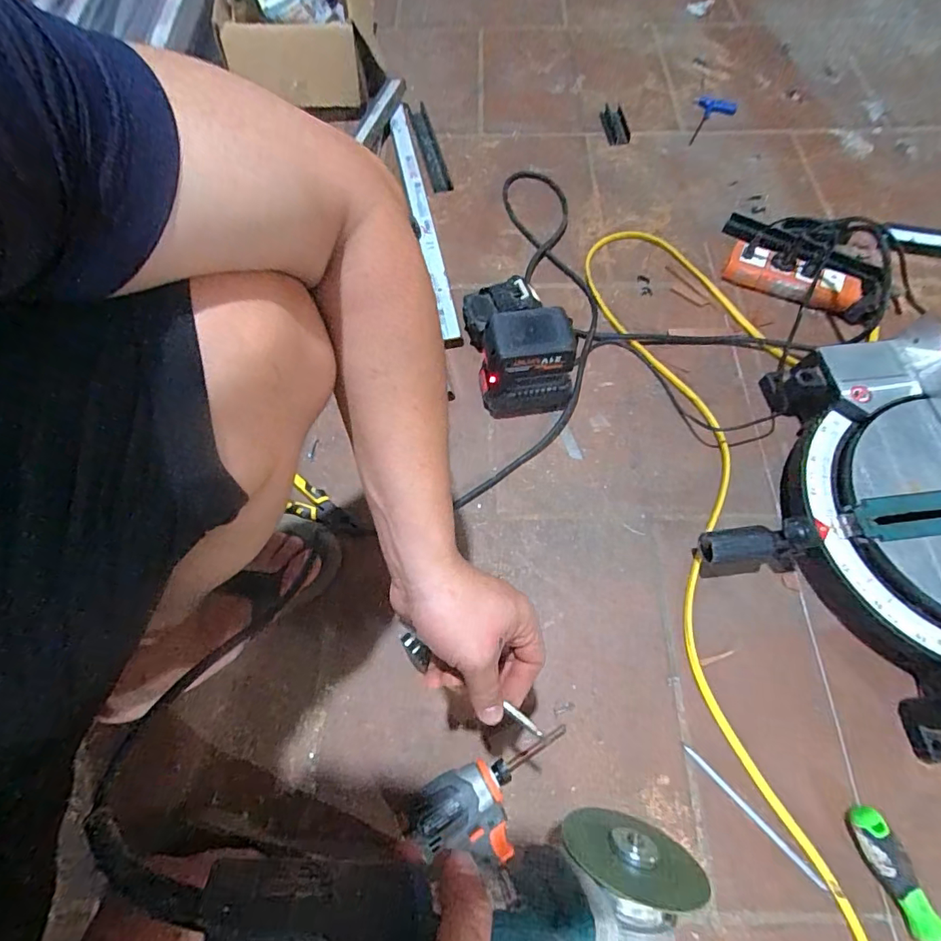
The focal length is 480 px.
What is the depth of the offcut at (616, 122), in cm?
96.1
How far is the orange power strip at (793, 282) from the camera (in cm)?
77.3
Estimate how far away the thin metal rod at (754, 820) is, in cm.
49.8
